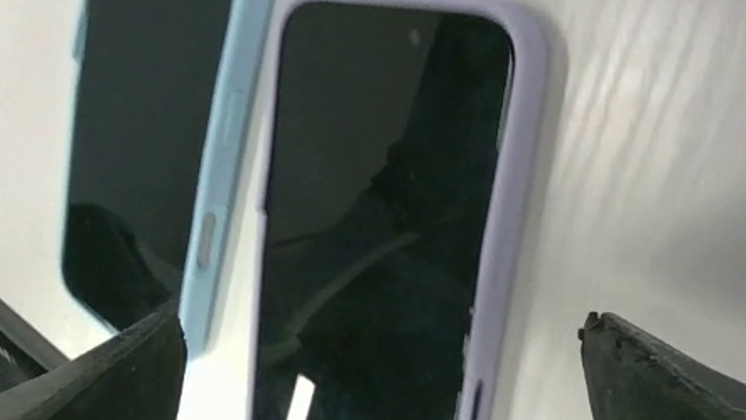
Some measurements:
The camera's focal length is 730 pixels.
13 centimeters forward along the gripper axis — would that still leave it short of the phone at (410, 86)? Yes or no?
no
